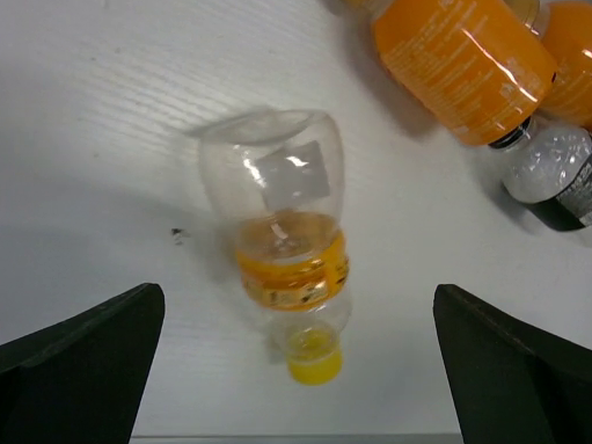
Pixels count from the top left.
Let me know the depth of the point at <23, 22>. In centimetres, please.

18.9 centimetres.

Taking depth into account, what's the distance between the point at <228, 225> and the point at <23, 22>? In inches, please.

4.8 inches.

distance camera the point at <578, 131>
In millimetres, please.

278 millimetres.

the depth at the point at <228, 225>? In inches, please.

9.5 inches.

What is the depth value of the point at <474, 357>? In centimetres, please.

10.9 centimetres.

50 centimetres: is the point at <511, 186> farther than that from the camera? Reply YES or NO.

NO.

